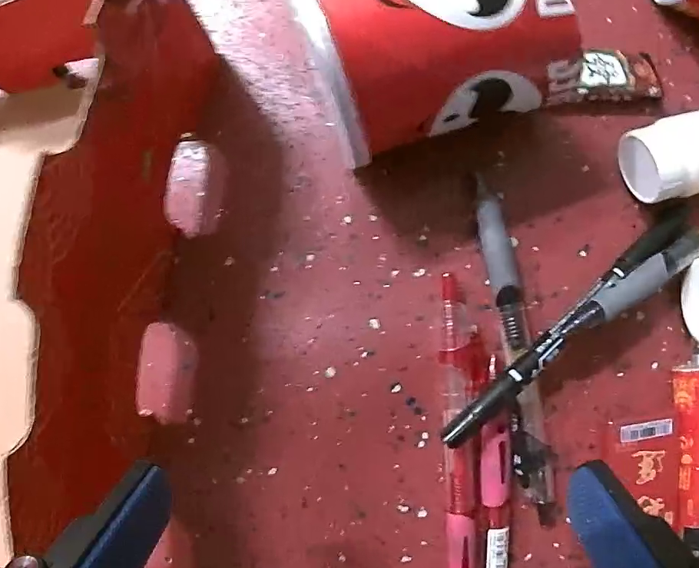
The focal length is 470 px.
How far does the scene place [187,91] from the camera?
0.155 m

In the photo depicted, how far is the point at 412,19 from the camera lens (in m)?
0.102

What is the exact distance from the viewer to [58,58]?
0.168 meters

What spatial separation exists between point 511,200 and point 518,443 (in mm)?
79

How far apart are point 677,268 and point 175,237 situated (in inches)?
6.75

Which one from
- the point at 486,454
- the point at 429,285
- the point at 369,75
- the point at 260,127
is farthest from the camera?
the point at 260,127

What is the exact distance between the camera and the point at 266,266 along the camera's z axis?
16.0 centimetres

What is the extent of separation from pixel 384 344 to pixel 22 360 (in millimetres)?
155

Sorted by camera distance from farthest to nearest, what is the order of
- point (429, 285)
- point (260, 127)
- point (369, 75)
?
1. point (260, 127)
2. point (429, 285)
3. point (369, 75)

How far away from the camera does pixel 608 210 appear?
14.5 centimetres

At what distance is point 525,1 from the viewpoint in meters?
0.102

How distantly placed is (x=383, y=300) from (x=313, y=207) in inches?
1.58

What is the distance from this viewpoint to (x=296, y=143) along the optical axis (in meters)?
0.166

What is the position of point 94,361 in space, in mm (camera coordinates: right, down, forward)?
(-73, 21, 120)

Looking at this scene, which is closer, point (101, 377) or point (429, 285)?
point (101, 377)

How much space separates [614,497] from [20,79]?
290mm

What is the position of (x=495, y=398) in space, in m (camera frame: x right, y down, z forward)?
(0.040, 0.031, 0.121)

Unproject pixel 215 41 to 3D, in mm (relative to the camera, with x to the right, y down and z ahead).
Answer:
(-59, -108, 184)

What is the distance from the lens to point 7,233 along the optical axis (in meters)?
0.180

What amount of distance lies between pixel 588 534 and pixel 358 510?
0.254 ft

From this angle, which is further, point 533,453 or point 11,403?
point 11,403

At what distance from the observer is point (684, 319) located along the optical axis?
13.3cm
